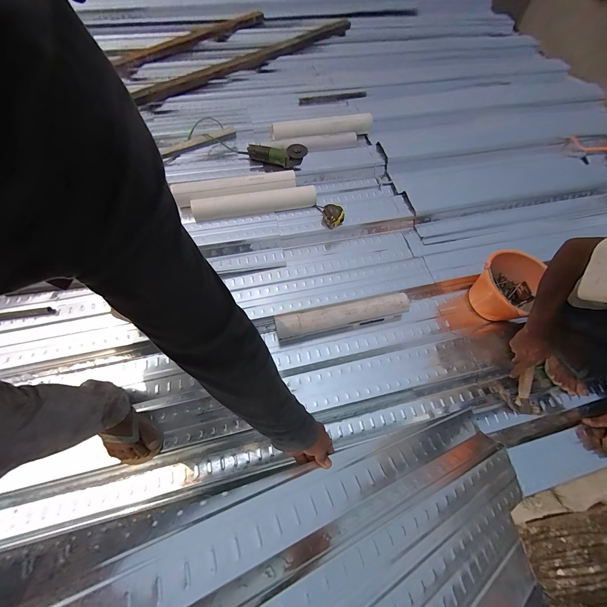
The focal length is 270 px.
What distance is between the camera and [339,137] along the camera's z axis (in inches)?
53.56

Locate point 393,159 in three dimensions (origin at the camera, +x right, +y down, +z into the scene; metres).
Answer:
(0.447, -0.712, 1.339)

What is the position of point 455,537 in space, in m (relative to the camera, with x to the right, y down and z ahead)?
(0.290, 0.447, 0.516)

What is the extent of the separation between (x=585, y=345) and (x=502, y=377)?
236 millimetres

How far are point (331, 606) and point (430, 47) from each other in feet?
9.456

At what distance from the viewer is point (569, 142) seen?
57.55 inches

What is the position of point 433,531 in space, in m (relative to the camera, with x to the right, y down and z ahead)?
(0.239, 0.420, 0.498)

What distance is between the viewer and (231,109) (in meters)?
1.534

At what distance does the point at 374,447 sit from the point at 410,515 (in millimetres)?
137

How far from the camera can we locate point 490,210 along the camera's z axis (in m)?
1.222

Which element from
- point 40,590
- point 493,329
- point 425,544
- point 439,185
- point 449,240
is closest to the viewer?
point 40,590

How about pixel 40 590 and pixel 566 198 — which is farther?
pixel 566 198

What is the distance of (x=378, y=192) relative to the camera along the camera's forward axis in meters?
1.298

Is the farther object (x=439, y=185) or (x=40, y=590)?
(x=439, y=185)

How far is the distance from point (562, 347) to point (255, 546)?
3.315 feet

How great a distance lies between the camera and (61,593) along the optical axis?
0.330m

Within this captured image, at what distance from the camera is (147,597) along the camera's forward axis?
1.129 ft

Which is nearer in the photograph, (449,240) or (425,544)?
(425,544)

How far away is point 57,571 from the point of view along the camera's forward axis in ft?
1.123

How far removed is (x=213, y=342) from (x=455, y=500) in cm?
59.9

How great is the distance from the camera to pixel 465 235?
1.180 meters

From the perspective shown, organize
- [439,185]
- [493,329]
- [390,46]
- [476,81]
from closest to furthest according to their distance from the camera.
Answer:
[493,329] < [439,185] < [476,81] < [390,46]

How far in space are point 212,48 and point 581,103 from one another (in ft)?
7.820
